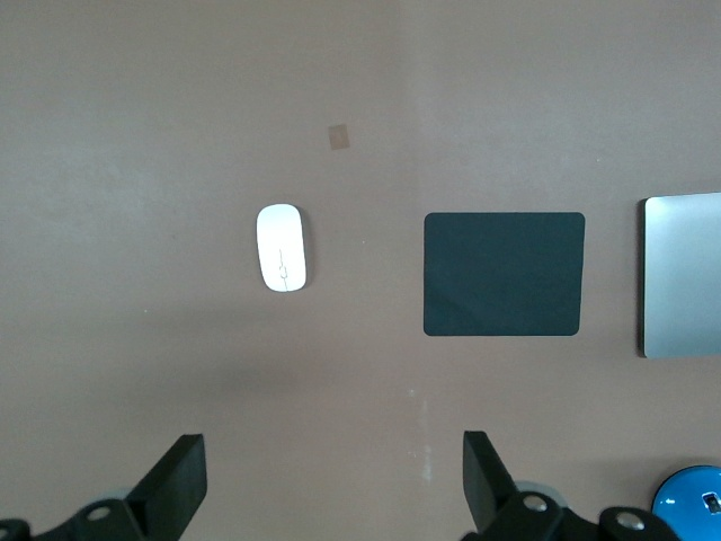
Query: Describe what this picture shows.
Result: A view of a plain beige-grey surface holding a white computer mouse, a dark rounded rectangular pad and a silver flat object, with black gripper fingers and part of a shiny blue round object at the bottom edge.
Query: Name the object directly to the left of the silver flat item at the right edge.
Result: The dark rectangular pad
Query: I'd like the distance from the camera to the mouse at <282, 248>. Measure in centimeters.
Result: 56.3 centimetres
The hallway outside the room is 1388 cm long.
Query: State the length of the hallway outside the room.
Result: 1388 cm
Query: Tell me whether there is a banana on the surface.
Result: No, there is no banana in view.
